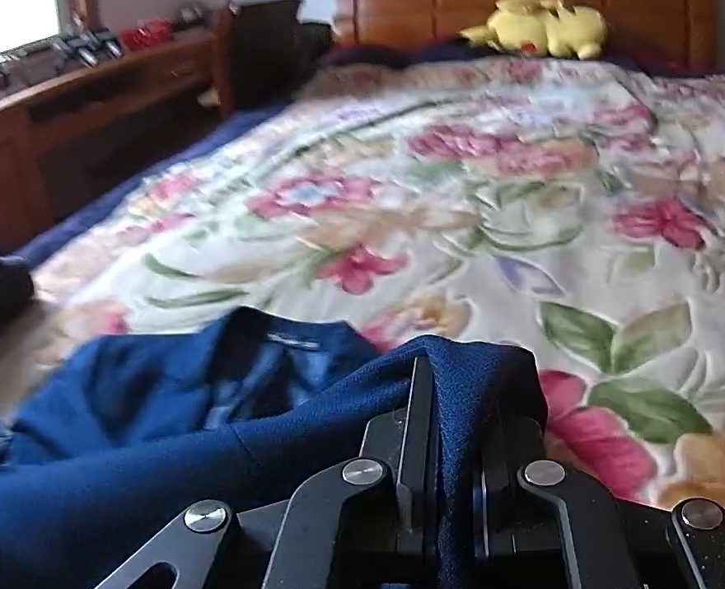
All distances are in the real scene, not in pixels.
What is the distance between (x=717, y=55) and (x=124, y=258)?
195.5 centimetres

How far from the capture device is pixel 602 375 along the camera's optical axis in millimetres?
360

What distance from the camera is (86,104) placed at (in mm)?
1363

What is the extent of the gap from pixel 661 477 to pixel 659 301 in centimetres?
20.5

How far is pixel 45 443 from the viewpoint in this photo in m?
0.359

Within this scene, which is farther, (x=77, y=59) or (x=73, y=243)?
(x=77, y=59)

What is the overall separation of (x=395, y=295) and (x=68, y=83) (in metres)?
1.340

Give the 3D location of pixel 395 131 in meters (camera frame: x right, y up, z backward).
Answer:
(0.065, 0.340, -1.024)

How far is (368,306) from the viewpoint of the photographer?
1.636 ft

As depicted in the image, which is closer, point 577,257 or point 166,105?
point 577,257

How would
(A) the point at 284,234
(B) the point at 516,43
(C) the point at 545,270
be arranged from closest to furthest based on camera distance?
1. (C) the point at 545,270
2. (A) the point at 284,234
3. (B) the point at 516,43

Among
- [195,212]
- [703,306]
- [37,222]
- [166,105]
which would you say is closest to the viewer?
[703,306]

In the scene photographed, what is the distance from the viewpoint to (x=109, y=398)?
0.410 meters

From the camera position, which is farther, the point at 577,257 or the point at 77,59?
the point at 77,59

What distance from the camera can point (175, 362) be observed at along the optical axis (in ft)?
1.452

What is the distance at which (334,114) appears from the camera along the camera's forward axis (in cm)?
120.9

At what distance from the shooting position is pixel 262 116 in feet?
4.251

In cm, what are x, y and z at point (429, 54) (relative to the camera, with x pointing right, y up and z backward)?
(19.8, 76.6, -149.1)

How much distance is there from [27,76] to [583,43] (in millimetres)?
1845

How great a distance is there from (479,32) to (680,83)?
651 mm

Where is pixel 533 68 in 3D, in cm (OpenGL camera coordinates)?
(49.3, 66.8, -133.7)

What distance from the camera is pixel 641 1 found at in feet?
4.370

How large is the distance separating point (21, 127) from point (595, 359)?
145.0 centimetres
